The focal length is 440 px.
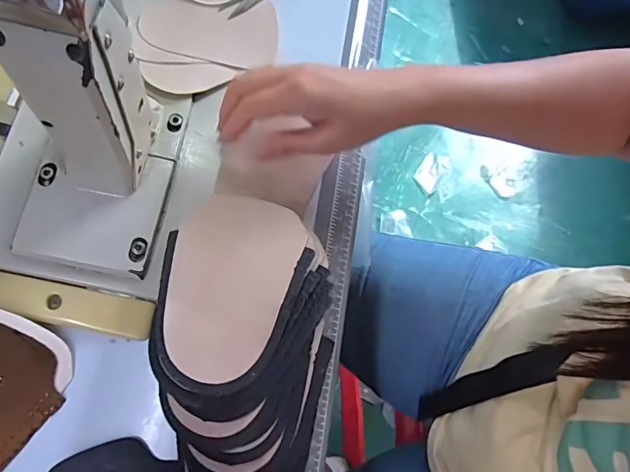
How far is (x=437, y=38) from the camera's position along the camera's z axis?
1.37 meters

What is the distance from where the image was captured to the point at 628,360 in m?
0.25

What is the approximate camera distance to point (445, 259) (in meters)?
0.51

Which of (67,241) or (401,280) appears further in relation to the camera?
(401,280)

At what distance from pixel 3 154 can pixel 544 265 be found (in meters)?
0.54

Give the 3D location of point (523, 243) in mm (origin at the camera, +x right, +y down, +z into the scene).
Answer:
(513, 20, 1176)

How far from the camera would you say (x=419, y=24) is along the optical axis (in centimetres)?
136.5

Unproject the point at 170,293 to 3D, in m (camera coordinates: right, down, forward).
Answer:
(-0.099, 0.039, 0.287)

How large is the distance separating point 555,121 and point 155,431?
1.229 ft

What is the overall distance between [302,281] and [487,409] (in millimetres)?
198

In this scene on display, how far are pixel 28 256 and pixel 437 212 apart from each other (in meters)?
1.02

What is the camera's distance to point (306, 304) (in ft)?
0.95

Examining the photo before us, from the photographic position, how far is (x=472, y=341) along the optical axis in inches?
18.56

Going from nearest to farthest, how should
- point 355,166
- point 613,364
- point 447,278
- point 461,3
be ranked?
point 613,364 < point 355,166 < point 447,278 < point 461,3

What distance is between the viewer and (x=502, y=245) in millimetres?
1166

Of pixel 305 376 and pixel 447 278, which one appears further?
pixel 447 278

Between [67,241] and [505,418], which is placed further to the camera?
[505,418]

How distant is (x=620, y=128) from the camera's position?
1.209 ft

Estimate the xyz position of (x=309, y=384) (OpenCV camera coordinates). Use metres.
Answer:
(-0.005, 0.102, 0.304)

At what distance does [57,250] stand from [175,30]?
0.732 ft

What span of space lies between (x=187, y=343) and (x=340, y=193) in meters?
0.18

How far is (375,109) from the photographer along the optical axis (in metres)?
0.30

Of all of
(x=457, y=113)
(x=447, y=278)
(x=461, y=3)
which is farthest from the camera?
(x=461, y=3)
